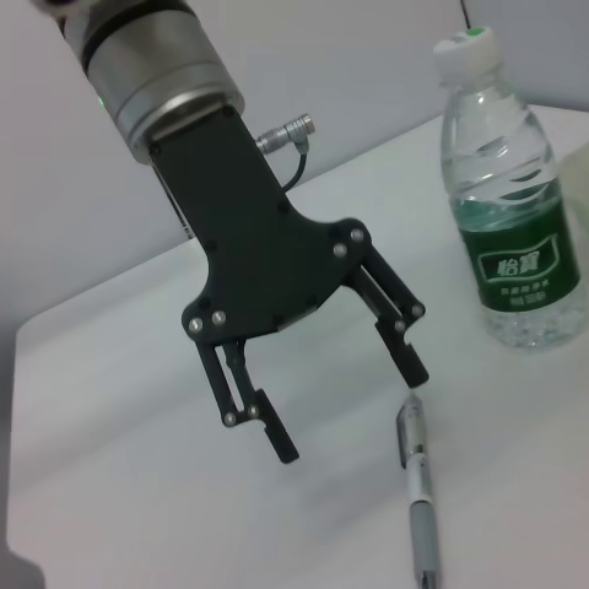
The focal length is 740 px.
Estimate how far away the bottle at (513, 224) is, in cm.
40.9
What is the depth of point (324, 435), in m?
0.436
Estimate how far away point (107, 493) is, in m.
0.467
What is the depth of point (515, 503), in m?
0.339
